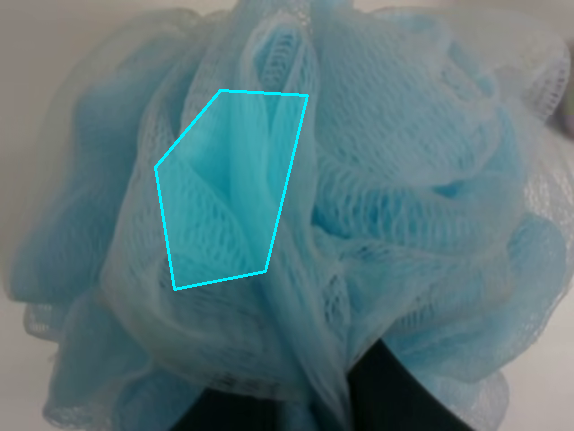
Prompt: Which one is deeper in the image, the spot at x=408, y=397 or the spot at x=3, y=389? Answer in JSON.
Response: {"result": "spot at x=3, y=389"}

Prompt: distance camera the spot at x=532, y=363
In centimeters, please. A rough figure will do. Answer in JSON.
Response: {"result_cm": 32}

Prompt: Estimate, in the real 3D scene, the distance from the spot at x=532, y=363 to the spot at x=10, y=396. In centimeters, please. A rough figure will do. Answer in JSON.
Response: {"result_cm": 29}

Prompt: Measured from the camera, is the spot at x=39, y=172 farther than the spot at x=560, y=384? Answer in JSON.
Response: {"result": false}

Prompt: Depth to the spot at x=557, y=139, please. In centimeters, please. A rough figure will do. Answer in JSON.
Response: {"result_cm": 30}

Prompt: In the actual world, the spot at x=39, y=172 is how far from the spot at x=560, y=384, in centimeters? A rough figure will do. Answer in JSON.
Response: {"result_cm": 31}

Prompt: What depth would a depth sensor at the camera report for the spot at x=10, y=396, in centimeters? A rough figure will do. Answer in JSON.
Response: {"result_cm": 29}

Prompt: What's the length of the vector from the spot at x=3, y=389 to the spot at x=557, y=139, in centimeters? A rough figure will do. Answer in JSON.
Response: {"result_cm": 33}

